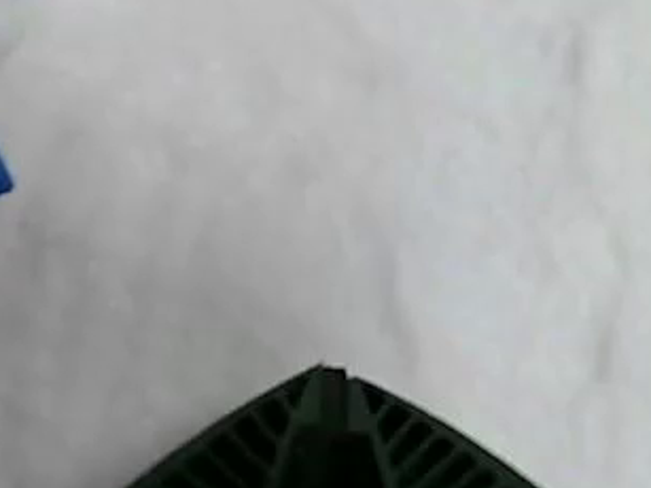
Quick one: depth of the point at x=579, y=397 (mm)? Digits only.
138
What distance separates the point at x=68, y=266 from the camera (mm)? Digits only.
147
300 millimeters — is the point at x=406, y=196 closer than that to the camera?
yes
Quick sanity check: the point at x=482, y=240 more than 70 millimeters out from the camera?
yes
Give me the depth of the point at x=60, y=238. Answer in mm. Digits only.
148
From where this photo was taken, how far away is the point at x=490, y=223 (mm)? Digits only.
141
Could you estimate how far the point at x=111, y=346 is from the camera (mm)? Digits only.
146
